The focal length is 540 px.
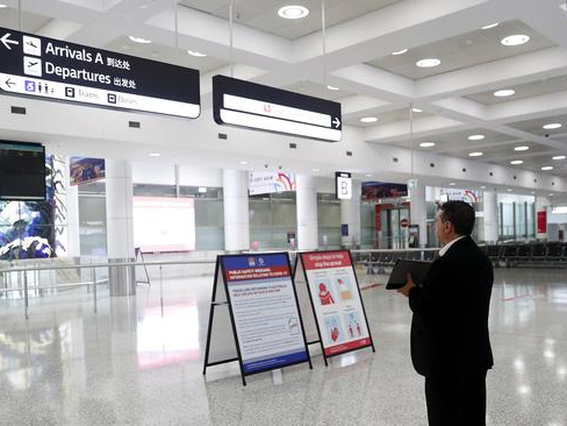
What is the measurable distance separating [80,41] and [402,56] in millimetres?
5116

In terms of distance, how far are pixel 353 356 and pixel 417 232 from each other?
15.4 meters

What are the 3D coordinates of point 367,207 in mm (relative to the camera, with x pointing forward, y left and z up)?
(28915, -4469, 276)

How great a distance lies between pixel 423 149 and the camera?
17524mm

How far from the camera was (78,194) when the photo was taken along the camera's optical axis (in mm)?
20933

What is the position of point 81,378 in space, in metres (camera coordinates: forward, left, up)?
(5.51, 2.05, -1.68)

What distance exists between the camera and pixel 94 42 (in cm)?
717

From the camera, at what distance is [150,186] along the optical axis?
21.9m

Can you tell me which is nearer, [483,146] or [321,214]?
[483,146]

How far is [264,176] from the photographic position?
21.0m

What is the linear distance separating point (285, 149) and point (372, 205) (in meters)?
16.6

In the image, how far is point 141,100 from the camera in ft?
18.6

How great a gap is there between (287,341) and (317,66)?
15.0ft

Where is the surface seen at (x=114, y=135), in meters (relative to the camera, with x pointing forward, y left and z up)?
(9.92, 3.09, 1.41)

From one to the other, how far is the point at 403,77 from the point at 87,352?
738 centimetres

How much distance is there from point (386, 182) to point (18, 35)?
1745 cm

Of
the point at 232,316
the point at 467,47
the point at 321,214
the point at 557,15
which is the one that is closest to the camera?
the point at 232,316

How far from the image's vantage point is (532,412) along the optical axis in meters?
4.24

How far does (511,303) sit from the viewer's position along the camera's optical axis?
10.6 m

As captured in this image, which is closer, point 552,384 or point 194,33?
point 552,384

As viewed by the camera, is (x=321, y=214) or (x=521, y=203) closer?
(x=321, y=214)

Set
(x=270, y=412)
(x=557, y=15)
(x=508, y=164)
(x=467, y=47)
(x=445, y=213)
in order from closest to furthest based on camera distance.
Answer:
(x=445, y=213) < (x=270, y=412) < (x=557, y=15) < (x=467, y=47) < (x=508, y=164)

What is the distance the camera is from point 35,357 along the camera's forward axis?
6.58 m
